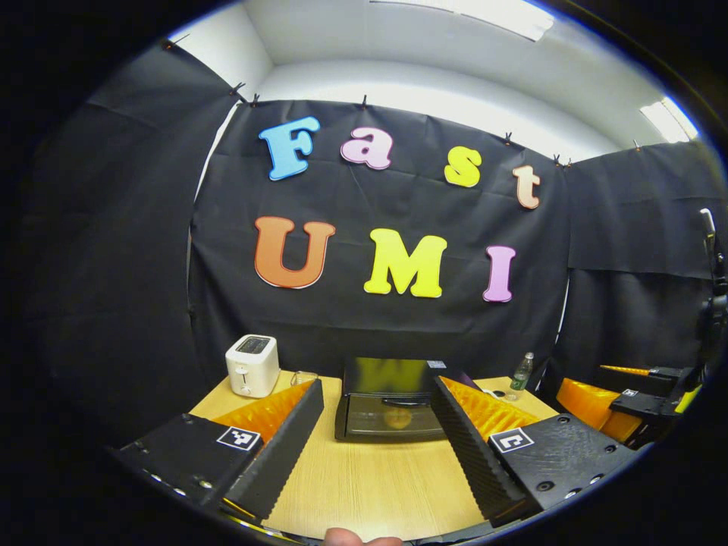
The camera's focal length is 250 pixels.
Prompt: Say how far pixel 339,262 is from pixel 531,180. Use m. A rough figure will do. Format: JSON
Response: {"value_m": 1.08}

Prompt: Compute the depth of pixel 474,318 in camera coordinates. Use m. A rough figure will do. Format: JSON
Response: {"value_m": 0.94}

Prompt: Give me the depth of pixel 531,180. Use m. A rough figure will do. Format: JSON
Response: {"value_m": 0.95}

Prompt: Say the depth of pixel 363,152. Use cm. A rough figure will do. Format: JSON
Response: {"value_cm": 92}

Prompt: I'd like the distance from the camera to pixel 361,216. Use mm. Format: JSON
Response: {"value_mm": 920}

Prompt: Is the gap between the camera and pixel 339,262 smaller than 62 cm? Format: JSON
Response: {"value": false}

